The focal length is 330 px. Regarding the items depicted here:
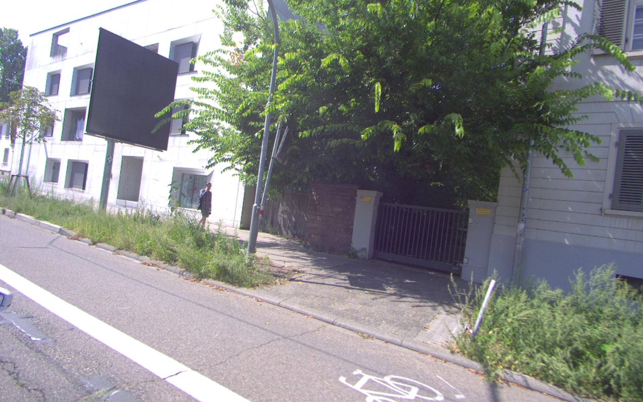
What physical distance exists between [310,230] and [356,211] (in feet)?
5.79

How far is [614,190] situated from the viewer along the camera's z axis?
7121 millimetres

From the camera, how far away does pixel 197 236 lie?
7960 millimetres

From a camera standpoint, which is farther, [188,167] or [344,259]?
[188,167]

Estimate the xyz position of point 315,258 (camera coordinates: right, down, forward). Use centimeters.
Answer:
(-22, 133, 938)

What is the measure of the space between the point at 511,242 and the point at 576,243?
1279mm

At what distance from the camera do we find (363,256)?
392 inches

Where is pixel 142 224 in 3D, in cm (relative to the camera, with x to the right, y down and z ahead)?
(-509, 40, 932)

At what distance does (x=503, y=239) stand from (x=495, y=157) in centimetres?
265

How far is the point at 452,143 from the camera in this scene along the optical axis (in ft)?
22.9

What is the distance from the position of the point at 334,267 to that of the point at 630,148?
696 cm

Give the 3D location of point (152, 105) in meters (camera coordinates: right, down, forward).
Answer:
(-5.80, -3.42, 11.23)

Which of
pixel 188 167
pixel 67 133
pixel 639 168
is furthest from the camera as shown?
pixel 67 133

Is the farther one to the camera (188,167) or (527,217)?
(188,167)

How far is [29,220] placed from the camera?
415 inches

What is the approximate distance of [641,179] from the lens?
6.93 meters

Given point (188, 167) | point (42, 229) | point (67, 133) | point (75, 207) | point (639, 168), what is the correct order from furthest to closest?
point (67, 133), point (188, 167), point (75, 207), point (42, 229), point (639, 168)

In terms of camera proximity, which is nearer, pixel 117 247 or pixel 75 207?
pixel 117 247

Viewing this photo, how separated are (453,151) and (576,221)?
3.44 meters

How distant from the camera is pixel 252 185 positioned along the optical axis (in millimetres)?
15368

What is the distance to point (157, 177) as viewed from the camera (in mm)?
18584

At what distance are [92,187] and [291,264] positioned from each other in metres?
20.8

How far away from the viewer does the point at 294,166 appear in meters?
11.8
